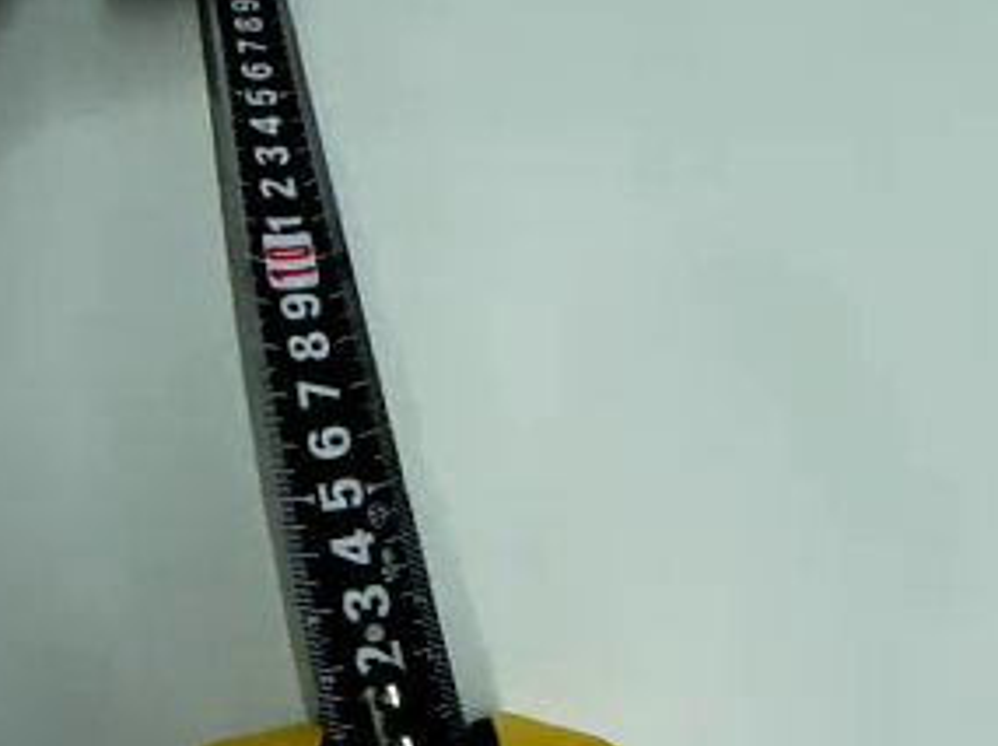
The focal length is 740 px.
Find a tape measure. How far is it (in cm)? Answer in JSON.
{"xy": [355, 583], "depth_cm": 11.8}
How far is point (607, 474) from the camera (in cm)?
13.5
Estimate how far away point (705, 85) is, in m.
0.168
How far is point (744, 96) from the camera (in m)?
0.166
